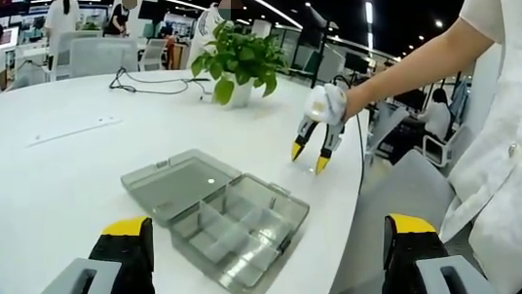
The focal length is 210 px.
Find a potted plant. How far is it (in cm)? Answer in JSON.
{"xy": [243, 62], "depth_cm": 67.3}
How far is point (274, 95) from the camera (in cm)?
113.8
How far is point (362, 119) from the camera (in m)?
1.22
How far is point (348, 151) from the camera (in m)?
0.64
